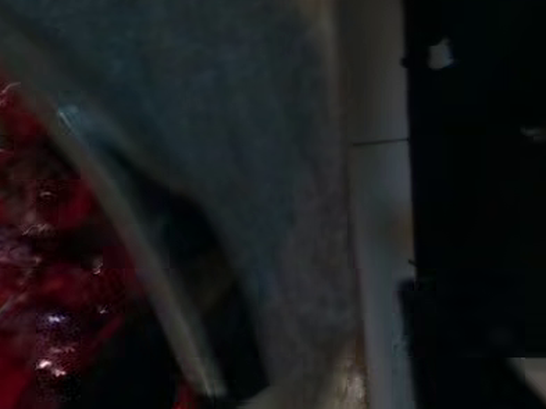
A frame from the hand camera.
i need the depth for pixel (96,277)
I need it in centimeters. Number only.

15

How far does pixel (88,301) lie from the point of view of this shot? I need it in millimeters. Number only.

145

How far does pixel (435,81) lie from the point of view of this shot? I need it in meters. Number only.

0.81

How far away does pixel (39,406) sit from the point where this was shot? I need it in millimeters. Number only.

148

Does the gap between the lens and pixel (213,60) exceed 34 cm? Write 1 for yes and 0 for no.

0

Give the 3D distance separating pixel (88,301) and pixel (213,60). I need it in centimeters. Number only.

7

